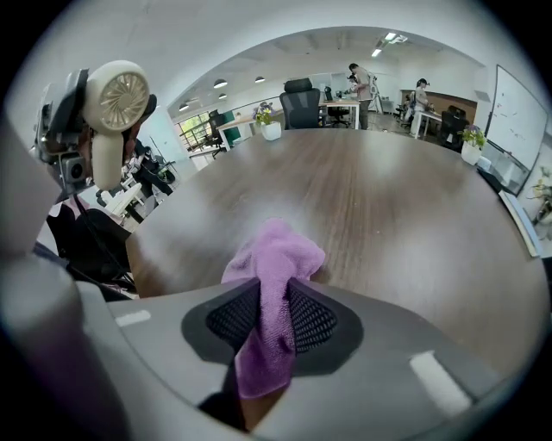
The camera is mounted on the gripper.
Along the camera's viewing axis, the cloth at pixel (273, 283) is 0.097 m out.
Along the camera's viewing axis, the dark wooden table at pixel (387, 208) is 0.165 m out.
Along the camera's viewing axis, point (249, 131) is 2.834 m out.
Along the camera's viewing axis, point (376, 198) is 0.183 m out.
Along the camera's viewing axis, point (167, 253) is 0.199 m out.
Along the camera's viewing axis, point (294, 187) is 0.247 m out.
